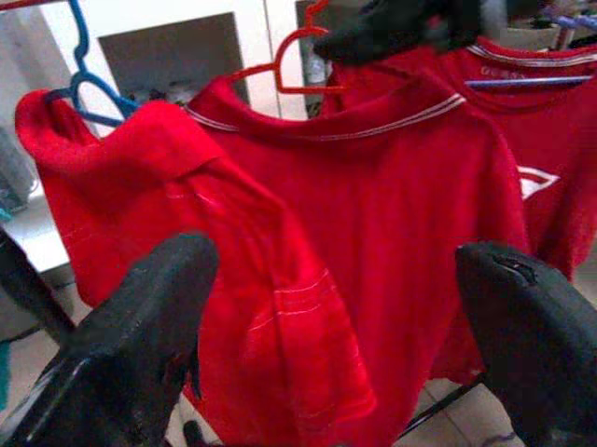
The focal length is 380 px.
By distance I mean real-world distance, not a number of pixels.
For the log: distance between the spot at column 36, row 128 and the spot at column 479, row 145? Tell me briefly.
Straight line: 33.5 cm.
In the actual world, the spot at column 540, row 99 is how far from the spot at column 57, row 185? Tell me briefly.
Straight line: 48.9 cm.
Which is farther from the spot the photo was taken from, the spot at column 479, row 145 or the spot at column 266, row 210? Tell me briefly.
That would be the spot at column 479, row 145.
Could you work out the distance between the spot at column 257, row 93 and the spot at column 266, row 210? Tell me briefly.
About 60.5 cm, straight-line.
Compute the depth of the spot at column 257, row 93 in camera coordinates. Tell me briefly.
Its depth is about 78.3 cm.
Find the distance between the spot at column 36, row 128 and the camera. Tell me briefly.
It's roughly 26.9 cm from the lens.
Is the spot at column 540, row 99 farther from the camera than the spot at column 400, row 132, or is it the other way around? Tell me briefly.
The spot at column 540, row 99 lies farther out.
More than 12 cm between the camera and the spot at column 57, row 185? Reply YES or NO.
YES
